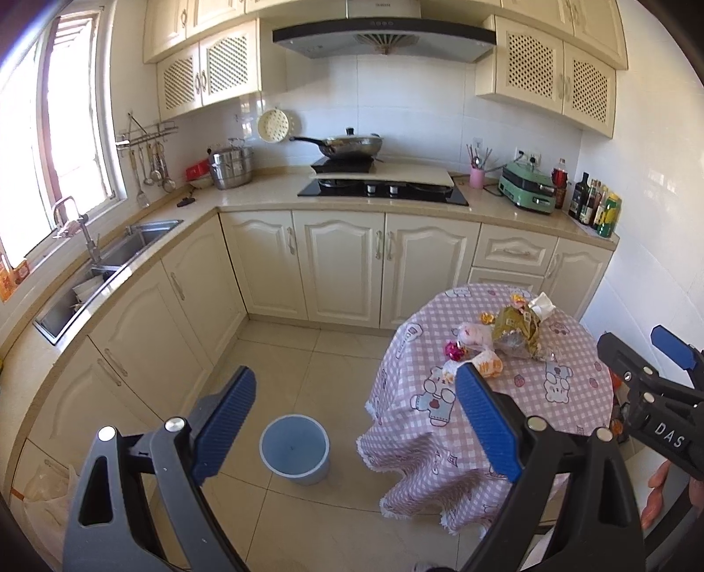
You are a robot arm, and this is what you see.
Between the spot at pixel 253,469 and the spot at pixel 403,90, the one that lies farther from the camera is the spot at pixel 403,90.
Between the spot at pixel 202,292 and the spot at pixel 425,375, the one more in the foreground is the spot at pixel 425,375.
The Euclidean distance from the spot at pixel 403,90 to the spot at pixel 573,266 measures 49.6 inches.
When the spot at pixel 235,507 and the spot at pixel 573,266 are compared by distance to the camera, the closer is the spot at pixel 235,507.
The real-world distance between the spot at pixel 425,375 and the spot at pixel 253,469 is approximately 35.5 inches.
